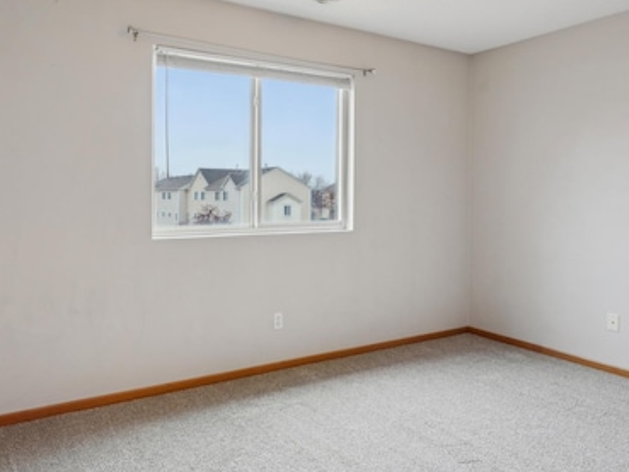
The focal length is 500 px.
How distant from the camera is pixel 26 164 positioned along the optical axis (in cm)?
259

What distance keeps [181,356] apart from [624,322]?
3.05m

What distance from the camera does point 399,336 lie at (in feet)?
14.3

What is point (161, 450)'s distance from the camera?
2.47m

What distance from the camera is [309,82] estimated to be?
368 cm

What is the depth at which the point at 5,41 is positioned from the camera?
248 cm

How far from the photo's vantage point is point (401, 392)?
3.33 m

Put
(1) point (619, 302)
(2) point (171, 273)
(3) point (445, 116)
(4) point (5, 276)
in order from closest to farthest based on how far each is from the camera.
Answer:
(4) point (5, 276)
(2) point (171, 273)
(1) point (619, 302)
(3) point (445, 116)

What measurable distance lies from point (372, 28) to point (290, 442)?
295cm

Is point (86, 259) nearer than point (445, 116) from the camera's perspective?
Yes

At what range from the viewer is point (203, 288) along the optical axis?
3.27 meters

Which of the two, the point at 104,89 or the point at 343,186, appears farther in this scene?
the point at 343,186

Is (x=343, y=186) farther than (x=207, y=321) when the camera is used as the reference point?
Yes

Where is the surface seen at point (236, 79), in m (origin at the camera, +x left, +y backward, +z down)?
(0.55, -3.38, -1.09)

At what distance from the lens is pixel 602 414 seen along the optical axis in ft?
10.2

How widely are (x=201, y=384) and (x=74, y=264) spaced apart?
1135 millimetres

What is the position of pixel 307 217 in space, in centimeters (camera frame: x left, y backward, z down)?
(6, -386, -15)

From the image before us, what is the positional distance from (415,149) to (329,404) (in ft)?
7.41

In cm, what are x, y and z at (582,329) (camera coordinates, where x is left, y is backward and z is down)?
(-197, -400, 68)

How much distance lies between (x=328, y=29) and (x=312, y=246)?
163cm

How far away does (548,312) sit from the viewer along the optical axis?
421cm

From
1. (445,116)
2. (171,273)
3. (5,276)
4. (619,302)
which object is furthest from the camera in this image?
(445,116)

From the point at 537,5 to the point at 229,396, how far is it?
325 cm
